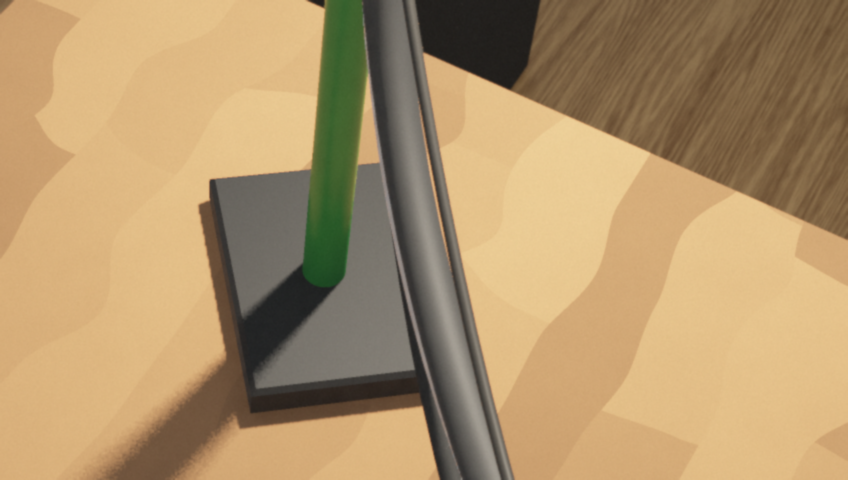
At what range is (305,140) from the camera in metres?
0.825

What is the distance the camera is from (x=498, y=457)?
20.10 inches

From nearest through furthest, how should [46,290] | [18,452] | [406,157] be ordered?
[406,157], [18,452], [46,290]

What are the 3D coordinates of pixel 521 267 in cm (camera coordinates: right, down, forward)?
(3.9, 1.1, 79.4)

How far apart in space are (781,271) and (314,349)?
0.201 meters

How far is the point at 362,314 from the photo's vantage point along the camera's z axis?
752mm

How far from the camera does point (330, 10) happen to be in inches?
25.52

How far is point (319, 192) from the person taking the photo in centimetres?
71.7

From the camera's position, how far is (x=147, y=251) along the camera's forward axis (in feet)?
2.558

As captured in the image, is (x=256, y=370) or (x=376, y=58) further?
(x=256, y=370)

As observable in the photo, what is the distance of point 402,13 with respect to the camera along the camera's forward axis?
595 mm

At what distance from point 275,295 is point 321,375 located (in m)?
0.041

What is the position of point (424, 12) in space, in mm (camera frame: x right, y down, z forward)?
(0, -220, 1906)

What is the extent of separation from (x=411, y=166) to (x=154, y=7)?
31.3 cm

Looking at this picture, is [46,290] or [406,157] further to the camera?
[46,290]

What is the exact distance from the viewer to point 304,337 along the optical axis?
0.742 m

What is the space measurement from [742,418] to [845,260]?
0.097 metres

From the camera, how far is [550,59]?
2163 mm

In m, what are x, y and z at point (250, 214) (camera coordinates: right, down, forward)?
(-0.068, -0.010, 0.777)

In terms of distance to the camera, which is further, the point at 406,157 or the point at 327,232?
the point at 327,232

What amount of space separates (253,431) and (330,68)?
14.8 cm

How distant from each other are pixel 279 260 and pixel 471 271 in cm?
7.9

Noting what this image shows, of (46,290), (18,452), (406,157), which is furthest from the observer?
(46,290)
